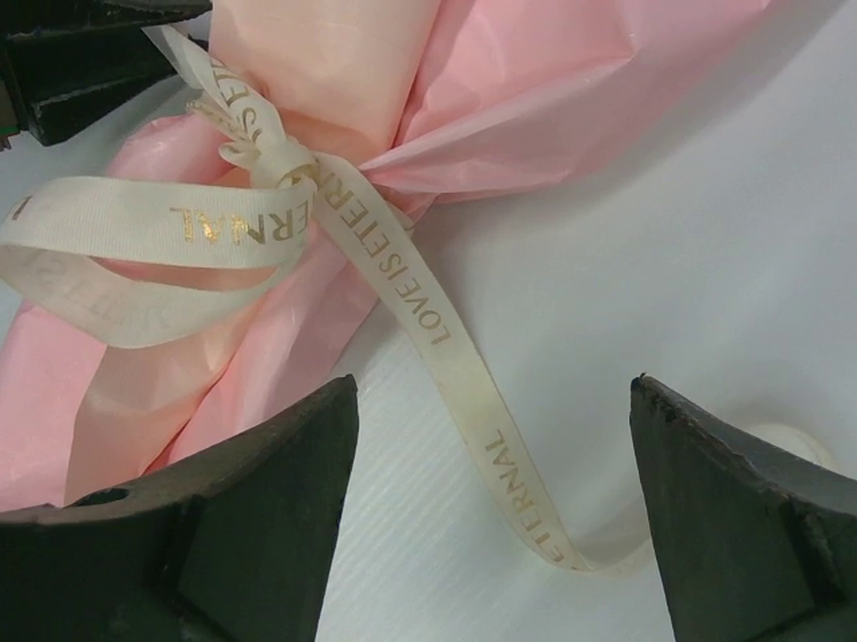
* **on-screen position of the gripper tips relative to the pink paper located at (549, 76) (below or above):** below
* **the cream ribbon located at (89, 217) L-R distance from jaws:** left 12 cm
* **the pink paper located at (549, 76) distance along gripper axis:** 11 cm
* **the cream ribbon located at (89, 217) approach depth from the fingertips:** 5 cm
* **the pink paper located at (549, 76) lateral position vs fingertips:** right 2 cm
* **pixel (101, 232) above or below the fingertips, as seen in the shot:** above
